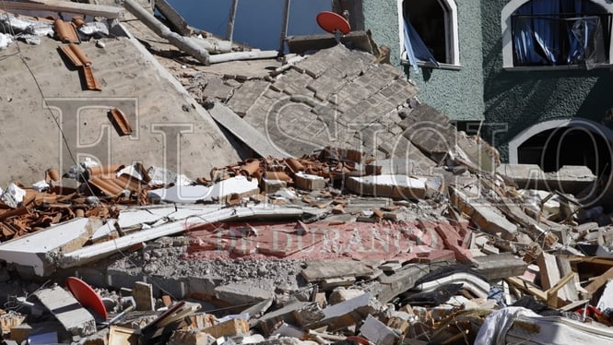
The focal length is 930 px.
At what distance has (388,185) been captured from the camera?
33.5 feet

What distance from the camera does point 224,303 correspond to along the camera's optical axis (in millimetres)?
7783

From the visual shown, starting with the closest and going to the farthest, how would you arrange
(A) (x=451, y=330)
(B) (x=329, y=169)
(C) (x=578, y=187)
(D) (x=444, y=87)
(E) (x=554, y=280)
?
(A) (x=451, y=330), (E) (x=554, y=280), (B) (x=329, y=169), (C) (x=578, y=187), (D) (x=444, y=87)

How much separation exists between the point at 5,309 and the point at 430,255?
3.89m

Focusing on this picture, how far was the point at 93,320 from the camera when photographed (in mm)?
7341

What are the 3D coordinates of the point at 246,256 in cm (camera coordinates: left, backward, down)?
(53, -825, 75)

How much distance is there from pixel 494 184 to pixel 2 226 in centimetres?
623

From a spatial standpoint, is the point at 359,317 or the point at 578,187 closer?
the point at 359,317

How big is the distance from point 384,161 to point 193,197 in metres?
2.80

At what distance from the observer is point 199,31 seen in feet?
53.3

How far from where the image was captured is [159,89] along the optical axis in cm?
1128

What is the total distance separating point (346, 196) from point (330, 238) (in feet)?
5.04

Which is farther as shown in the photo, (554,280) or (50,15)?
(50,15)

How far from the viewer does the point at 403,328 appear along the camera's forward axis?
23.8 feet

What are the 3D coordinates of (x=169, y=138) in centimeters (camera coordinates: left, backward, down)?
(160, -1082, -39)

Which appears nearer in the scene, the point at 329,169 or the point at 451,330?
the point at 451,330

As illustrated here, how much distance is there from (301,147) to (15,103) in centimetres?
354

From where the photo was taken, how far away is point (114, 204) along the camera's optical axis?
30.8ft

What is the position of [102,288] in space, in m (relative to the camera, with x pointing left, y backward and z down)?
(1.81, -8.27, 1.03)

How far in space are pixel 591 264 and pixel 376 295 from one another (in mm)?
2999

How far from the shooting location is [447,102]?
17.7 m

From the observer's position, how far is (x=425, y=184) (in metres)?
10.4

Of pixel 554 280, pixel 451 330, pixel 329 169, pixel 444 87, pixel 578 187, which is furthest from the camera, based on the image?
pixel 444 87
